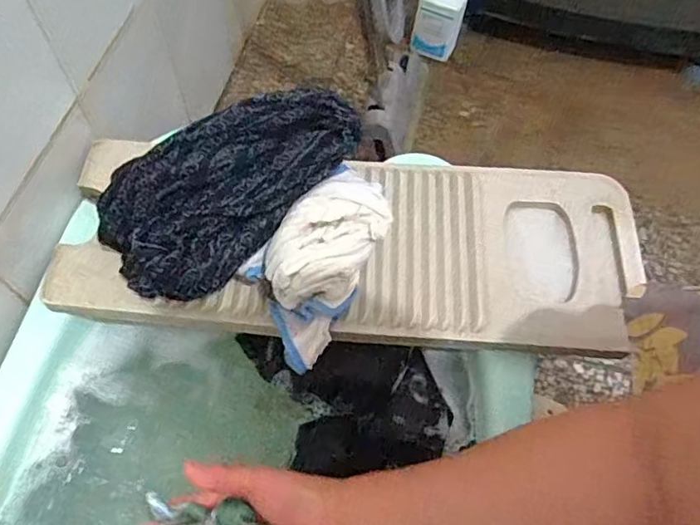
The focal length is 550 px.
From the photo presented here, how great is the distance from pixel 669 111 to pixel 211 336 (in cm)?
98.0

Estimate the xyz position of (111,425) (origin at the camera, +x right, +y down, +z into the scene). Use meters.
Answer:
(-0.234, 0.160, 0.529)

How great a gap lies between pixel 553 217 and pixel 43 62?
0.540 meters

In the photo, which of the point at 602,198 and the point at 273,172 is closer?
the point at 273,172

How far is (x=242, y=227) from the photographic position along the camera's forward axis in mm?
473

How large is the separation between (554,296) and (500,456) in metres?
0.234

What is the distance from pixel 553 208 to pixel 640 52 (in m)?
0.684

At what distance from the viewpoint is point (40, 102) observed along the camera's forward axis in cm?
54.2

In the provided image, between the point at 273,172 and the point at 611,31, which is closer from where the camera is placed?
the point at 273,172

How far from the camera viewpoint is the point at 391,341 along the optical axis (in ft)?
1.776

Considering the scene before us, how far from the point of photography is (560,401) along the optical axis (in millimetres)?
773

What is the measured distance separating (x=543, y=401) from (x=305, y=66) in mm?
741

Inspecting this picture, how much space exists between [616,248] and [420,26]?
0.650 meters

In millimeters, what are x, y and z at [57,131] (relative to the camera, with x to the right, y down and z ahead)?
(-309, -138, 567)

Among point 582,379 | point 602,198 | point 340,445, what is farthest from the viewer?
point 582,379

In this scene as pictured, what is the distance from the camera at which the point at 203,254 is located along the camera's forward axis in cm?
46.4

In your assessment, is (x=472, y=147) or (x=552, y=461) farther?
(x=472, y=147)

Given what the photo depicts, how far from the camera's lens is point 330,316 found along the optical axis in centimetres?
50.5

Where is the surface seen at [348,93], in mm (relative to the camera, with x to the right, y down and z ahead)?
(-4, -317, 1036)

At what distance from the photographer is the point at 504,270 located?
0.571 m

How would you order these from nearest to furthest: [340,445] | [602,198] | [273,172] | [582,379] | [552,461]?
[552,461]
[273,172]
[340,445]
[602,198]
[582,379]

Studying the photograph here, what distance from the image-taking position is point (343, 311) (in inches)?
20.14

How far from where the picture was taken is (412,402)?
52.6cm
